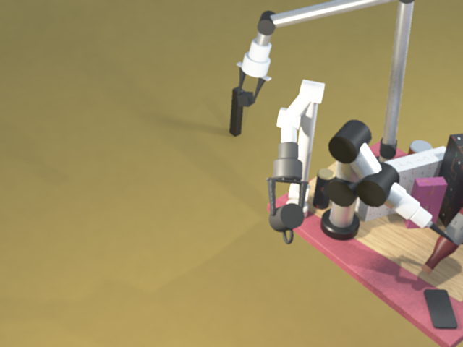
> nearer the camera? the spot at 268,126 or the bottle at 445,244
The bottle at 445,244 is nearer.
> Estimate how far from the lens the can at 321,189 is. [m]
The can at 321,189 sits about 2.60 m away.
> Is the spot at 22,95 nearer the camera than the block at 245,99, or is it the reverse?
The nearer one is the block at 245,99.
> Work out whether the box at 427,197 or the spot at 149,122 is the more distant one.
It would be the spot at 149,122.
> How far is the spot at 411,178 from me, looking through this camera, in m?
Close to 2.60 m.
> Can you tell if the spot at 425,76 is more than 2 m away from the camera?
Yes.
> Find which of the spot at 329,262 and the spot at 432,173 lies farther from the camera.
Looks like the spot at 329,262.
